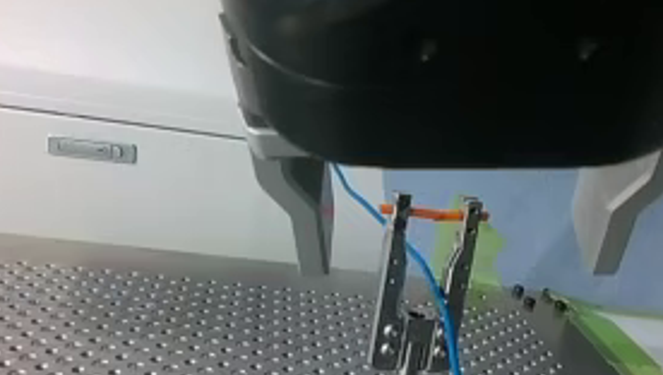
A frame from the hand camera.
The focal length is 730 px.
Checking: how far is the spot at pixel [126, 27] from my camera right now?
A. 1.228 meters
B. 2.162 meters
A
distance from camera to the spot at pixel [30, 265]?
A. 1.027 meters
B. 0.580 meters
B
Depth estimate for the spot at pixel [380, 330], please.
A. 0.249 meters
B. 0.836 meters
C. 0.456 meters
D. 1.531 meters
A
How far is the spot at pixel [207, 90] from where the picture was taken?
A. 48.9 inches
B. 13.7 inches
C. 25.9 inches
A
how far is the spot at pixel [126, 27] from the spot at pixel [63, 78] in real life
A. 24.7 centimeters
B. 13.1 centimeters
B
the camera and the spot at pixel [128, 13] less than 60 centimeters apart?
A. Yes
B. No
B
